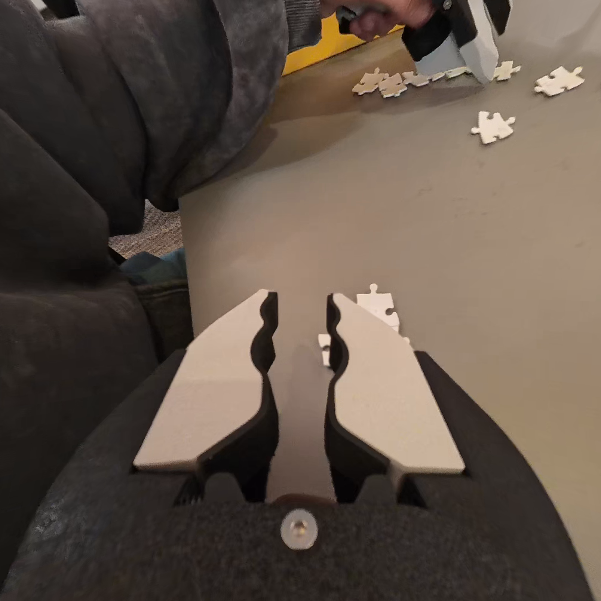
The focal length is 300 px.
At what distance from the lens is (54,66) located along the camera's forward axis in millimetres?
244

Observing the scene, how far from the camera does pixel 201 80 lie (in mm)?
284

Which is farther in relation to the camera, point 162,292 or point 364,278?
point 162,292

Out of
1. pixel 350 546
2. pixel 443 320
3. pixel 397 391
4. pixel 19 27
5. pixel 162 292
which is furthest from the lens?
pixel 162 292

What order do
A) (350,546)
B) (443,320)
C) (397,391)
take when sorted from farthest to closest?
(443,320) → (397,391) → (350,546)

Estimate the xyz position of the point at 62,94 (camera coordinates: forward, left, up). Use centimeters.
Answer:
(25.0, 18.6, 15.9)

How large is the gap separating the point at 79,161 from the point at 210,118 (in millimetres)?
123

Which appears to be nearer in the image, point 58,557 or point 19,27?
point 58,557

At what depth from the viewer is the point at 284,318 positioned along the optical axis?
0.237m

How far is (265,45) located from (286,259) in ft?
0.580

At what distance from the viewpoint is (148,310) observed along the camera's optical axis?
33.9cm

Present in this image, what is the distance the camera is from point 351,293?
0.766 feet

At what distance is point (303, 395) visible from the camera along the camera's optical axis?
0.669ft

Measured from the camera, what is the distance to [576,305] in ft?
0.615

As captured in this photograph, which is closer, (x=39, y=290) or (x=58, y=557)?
(x=58, y=557)

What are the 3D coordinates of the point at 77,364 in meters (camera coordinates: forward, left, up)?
(0.211, 0.157, -0.046)

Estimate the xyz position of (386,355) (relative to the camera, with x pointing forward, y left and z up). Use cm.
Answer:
(9.0, -2.6, -1.7)

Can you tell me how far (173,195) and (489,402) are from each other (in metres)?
0.356

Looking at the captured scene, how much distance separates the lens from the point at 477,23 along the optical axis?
0.250 metres

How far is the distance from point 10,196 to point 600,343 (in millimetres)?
387

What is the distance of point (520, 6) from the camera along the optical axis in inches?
13.77

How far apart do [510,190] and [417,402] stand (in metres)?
0.240

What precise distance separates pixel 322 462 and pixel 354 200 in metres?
0.217
